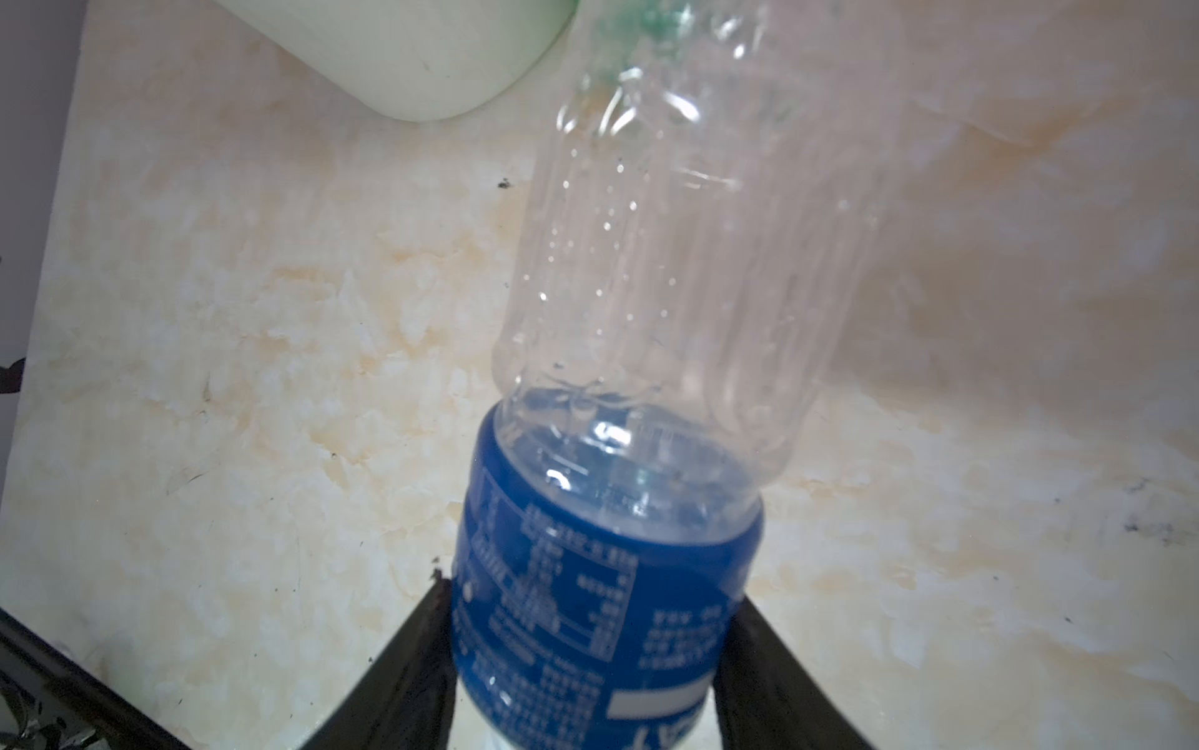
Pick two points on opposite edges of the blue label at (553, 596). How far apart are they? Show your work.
Actual size ≈ 4.8 cm
Edges: (455, 561), (718, 656)
Apparent size = √((718 − 455)² + (656 − 561)²) = 280 px
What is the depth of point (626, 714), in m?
0.07
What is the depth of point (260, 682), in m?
0.30
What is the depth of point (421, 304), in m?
0.28
